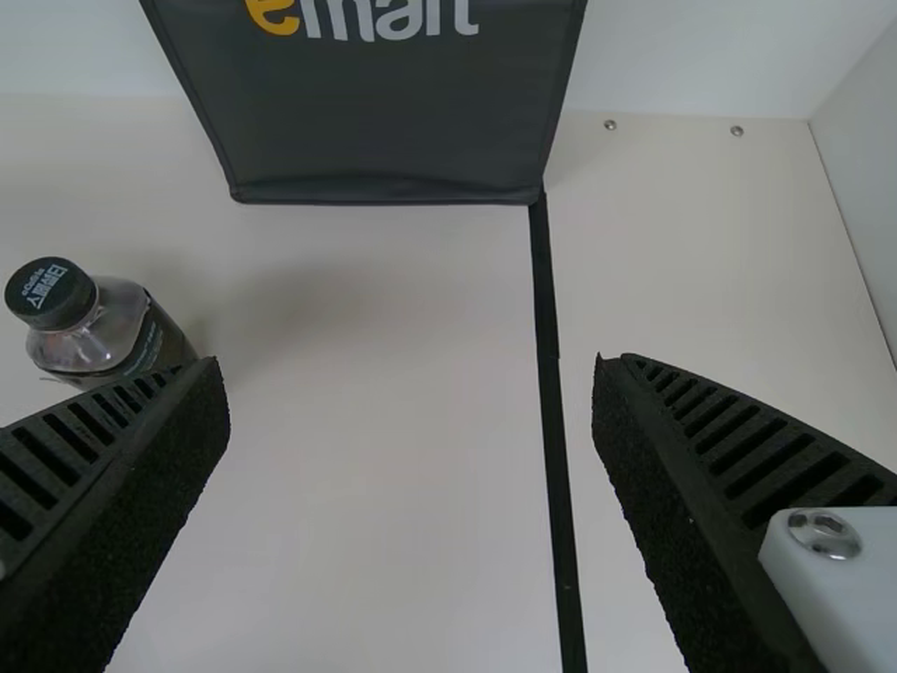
Does the width of the dark cap exceed 0.8 inches?
Answer: Yes
I want to know how far the bottle is from the camera. (Unit: inches) A rough figure will do. Number only.
Answer: 13
Tell me how far into the scene the dark cap sits, measured from the camera. (Unit: inches) A rough figure will do. Number only.
Answer: 12
